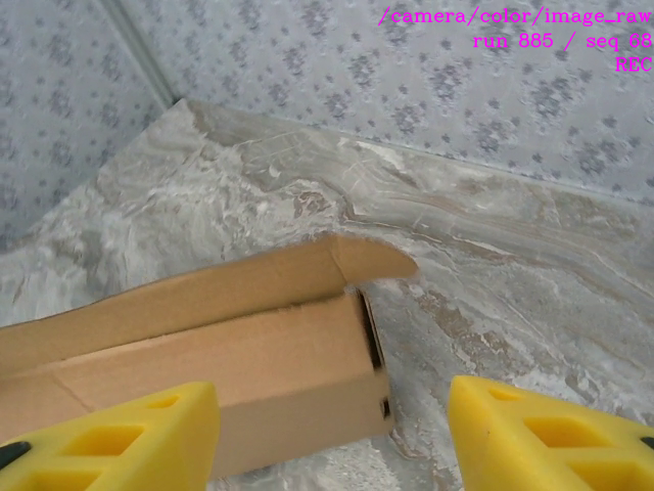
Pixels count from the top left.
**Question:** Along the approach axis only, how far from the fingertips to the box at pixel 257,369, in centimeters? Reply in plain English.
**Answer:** Approximately 9.8 cm.

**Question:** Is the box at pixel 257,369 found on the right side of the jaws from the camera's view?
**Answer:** nope

